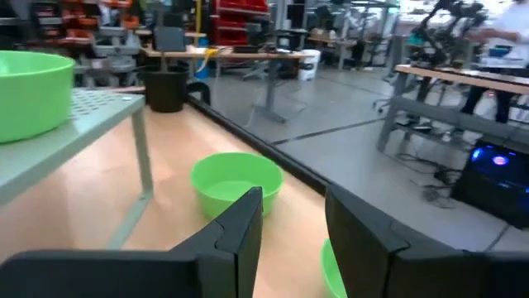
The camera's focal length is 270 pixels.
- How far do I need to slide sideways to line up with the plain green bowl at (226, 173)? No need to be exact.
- Left: 7 cm
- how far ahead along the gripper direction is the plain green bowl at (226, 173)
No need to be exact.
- 27 cm
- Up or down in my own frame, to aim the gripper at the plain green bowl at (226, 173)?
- Down
